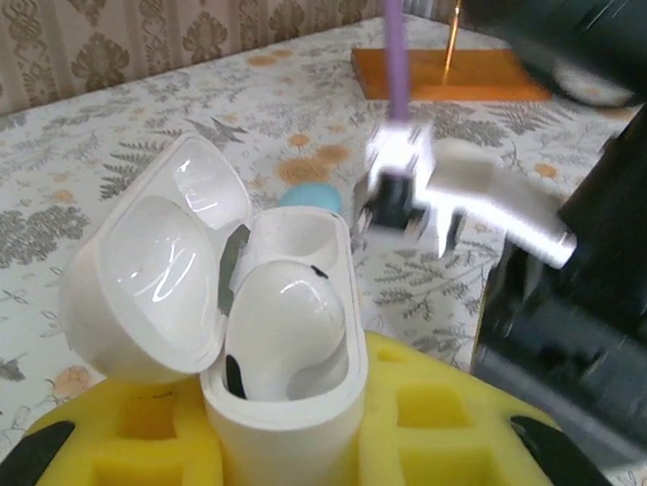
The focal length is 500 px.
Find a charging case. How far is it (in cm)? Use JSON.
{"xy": [149, 285], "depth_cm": 6.0}
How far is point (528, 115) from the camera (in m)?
0.52
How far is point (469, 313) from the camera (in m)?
0.30
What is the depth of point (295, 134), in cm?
47.9
